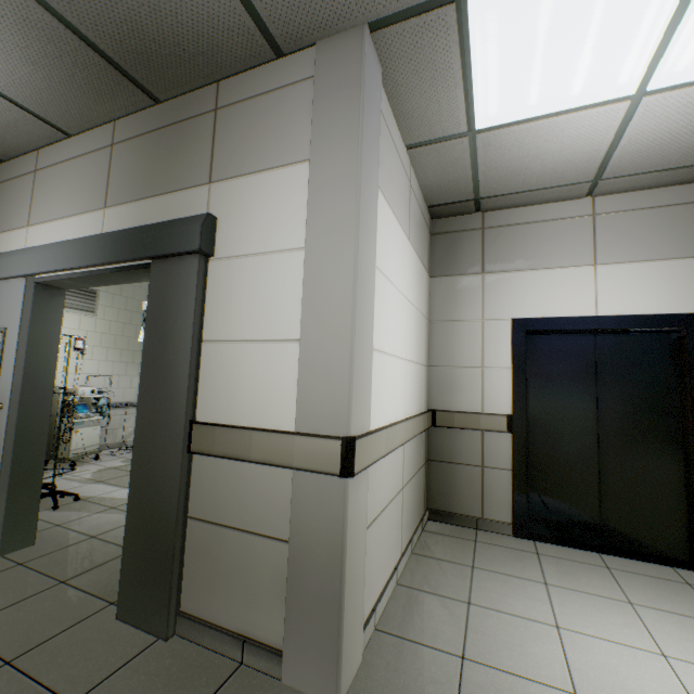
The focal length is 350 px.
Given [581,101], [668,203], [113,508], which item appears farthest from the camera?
[113,508]

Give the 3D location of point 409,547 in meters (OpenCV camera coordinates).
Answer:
(0.51, 1.63, 2.83)

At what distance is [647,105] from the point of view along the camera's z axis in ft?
7.48

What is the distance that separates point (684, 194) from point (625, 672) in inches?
145

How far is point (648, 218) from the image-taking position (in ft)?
10.5

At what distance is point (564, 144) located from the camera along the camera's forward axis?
2674 millimetres

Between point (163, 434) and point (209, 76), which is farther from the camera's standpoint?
point (209, 76)

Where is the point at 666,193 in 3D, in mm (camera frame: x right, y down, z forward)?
(2910, -1398, 3162)

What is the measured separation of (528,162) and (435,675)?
11.6 feet

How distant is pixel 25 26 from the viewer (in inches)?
75.7

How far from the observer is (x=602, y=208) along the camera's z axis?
11.0 feet

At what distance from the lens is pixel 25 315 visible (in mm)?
2730

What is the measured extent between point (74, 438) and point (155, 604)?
4.33 metres

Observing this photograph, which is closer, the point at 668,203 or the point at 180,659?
the point at 180,659

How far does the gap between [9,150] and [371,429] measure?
392 centimetres

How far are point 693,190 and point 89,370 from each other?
830 centimetres

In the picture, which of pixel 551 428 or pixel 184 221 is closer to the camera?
pixel 184 221

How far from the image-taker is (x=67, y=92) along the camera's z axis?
237 centimetres

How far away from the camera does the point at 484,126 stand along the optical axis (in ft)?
8.27

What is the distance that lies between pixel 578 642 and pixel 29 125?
16.8 ft

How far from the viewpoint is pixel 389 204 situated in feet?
7.76

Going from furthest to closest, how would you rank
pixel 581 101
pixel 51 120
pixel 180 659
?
pixel 51 120, pixel 581 101, pixel 180 659

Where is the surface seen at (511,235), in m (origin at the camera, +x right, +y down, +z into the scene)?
(1.72, -1.16, 3.63)
